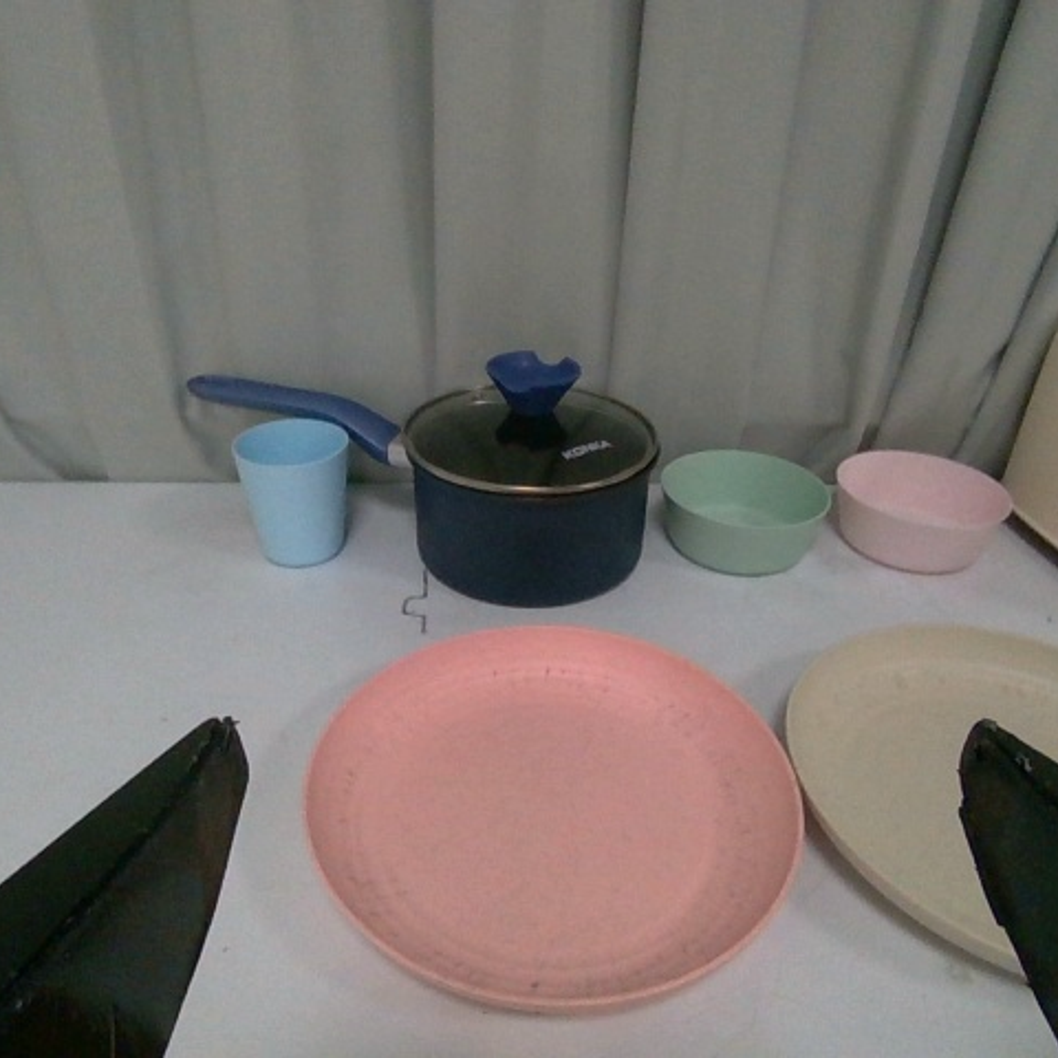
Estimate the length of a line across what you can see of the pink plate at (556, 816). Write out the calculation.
Real size ≈ 22.0 cm
Edges: (307, 818), (801, 818)
Size in pixels = 801 − 307 = 494 px
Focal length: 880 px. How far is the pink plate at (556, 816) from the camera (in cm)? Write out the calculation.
Distance from the camera = focal length × real size / size in pixels = 880 × 22.0 / 494 = 39.2 cm
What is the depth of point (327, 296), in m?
0.61
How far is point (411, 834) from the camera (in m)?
0.41
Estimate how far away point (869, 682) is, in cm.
49.3
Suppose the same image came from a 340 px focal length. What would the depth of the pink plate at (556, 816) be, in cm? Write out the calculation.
Distance from the camera = focal length × real size / size in pixels = 340 × 22.0 / 494 = 15.1 cm
